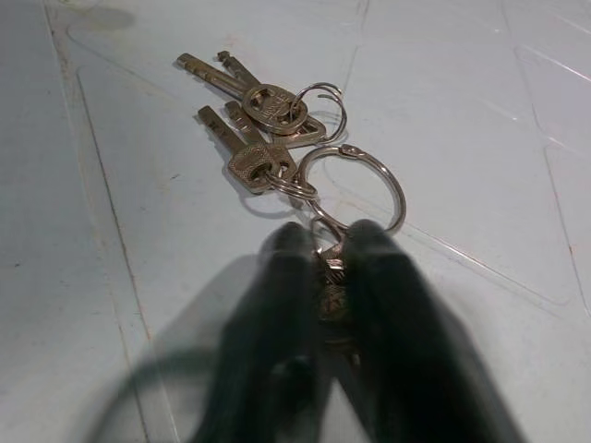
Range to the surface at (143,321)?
The surface at (143,321) appears at a camera distance of 9.1cm.
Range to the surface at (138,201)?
The surface at (138,201) appears at a camera distance of 10.9cm.
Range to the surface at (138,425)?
The surface at (138,425) appears at a camera distance of 7.9cm.
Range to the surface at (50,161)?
The surface at (50,161) appears at a camera distance of 10.8cm.
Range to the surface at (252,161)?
The surface at (252,161) appears at a camera distance of 12.1cm.
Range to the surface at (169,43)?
The surface at (169,43) appears at a camera distance of 14.9cm.
